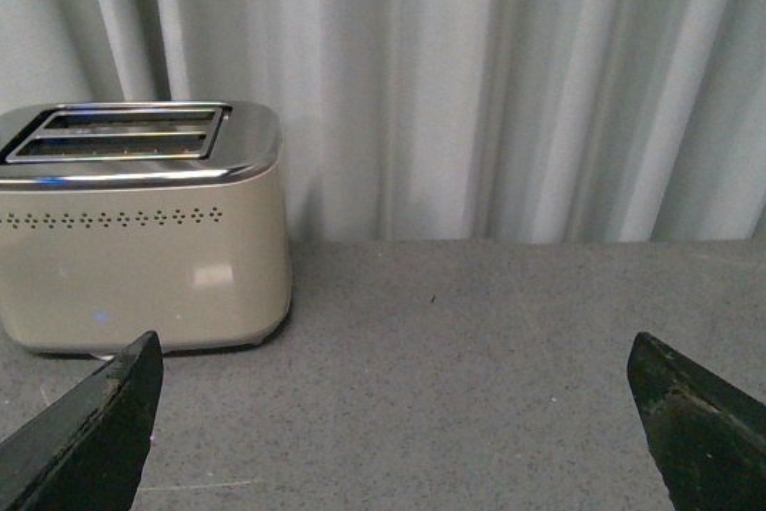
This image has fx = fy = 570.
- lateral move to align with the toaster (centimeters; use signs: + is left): 16.7
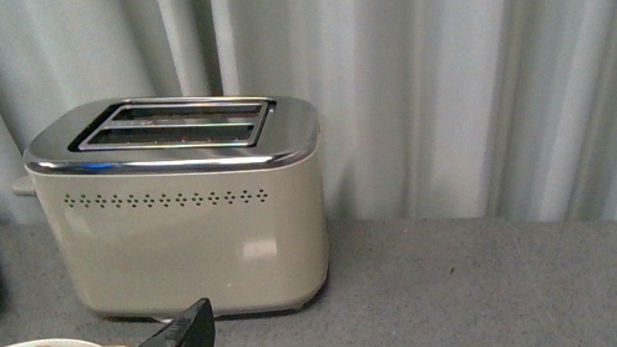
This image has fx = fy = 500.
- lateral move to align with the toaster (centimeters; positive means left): 16.2
